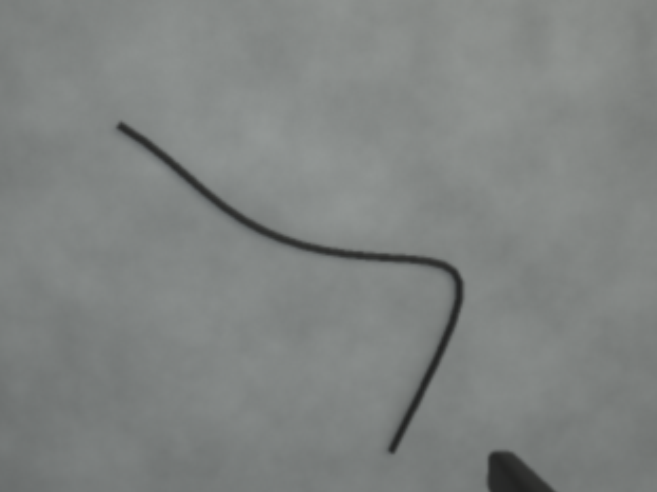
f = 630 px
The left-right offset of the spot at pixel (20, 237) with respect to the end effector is 0.117 m to the left.
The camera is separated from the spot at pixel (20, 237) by 0.349 m.
